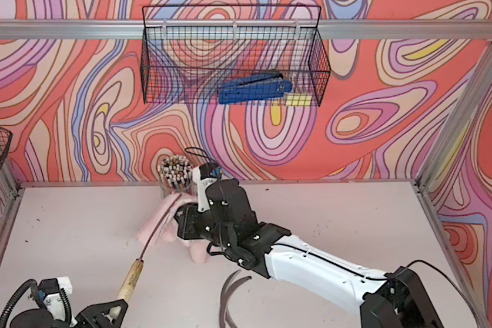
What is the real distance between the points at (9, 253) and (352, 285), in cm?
86.3
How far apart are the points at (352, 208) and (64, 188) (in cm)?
81.7
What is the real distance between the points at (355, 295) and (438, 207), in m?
0.835
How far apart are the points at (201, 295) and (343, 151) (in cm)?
56.8
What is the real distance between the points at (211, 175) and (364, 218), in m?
0.547
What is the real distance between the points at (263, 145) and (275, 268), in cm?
59.1
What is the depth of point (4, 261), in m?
1.063
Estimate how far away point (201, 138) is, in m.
1.155
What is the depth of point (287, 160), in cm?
121.6
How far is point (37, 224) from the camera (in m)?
1.144
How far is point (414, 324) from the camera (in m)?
0.551
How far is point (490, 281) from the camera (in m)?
0.996
